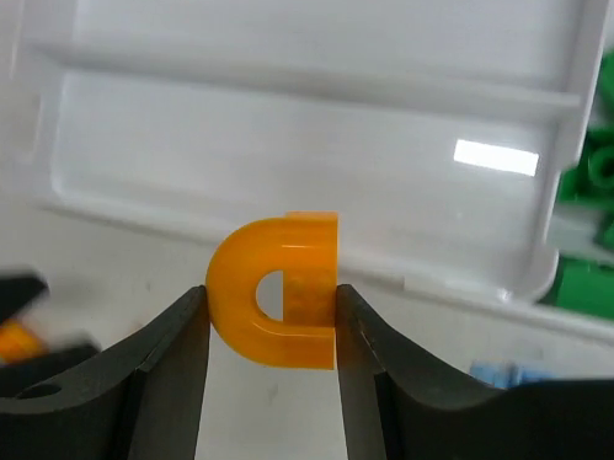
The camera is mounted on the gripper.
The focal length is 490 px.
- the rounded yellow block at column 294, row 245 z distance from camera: 13.9cm
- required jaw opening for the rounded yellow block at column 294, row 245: 3.7cm
